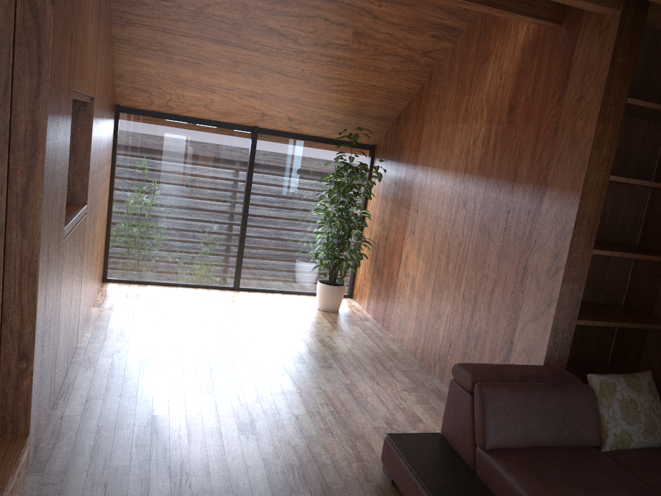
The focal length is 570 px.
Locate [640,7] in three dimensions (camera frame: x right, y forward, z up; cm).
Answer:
(142, 270, 115)

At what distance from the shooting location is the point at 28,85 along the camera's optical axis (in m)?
2.04

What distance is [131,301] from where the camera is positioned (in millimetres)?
4707

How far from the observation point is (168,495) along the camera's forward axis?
2324 millimetres

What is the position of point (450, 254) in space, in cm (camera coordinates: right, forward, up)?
(78, 400, -2)

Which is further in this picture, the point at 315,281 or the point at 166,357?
the point at 315,281

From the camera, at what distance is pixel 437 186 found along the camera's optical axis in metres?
4.27

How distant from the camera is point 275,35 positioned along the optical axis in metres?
4.10

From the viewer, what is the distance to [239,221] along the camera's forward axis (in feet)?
17.7

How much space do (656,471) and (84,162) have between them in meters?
3.40

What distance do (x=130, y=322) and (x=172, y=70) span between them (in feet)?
6.42

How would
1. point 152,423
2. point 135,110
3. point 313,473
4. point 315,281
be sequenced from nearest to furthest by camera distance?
1. point 313,473
2. point 152,423
3. point 135,110
4. point 315,281

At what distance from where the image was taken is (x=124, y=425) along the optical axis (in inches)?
110

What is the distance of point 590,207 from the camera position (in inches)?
112

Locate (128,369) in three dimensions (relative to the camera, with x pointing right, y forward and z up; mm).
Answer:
(-1266, 3422, -708)

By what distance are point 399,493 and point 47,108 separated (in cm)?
214

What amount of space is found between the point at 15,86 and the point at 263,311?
318 centimetres

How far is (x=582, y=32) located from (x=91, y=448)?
10.2 feet

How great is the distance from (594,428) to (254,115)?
370 cm

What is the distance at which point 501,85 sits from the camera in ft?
11.8

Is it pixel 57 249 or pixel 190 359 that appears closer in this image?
pixel 57 249

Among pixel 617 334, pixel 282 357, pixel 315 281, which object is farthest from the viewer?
pixel 315 281

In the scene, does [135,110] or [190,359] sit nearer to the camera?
[190,359]
